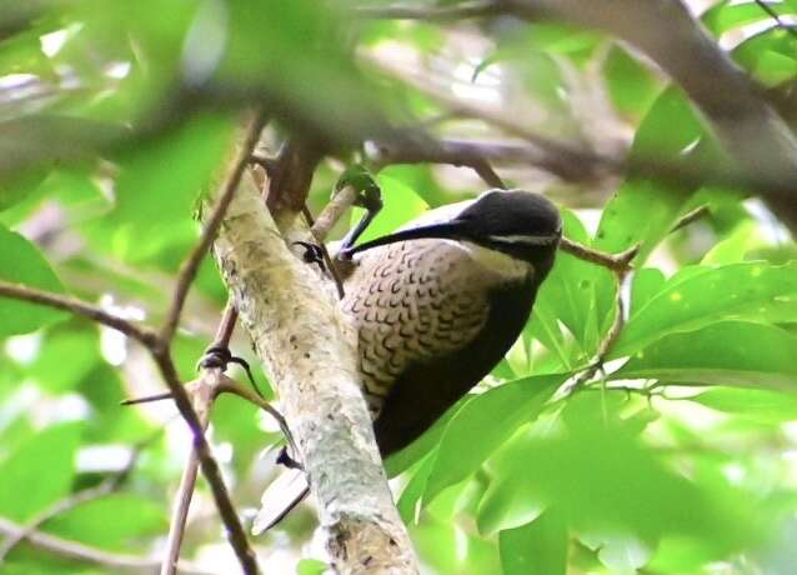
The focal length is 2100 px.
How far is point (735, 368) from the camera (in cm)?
66.6
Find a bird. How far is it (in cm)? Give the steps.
Location: (437, 311)
Endpoints: (257, 531), (527, 191)
Span in pixels = √((527 - 257)² + (531 - 191)²) = 434 px
Actual span ≈ 16.5 cm
Distance from the camera = focal length · actual span / span in pixels = 2100 · 16.5 / 434 = 79.8 cm
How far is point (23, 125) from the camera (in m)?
0.389
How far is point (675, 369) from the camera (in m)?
0.680
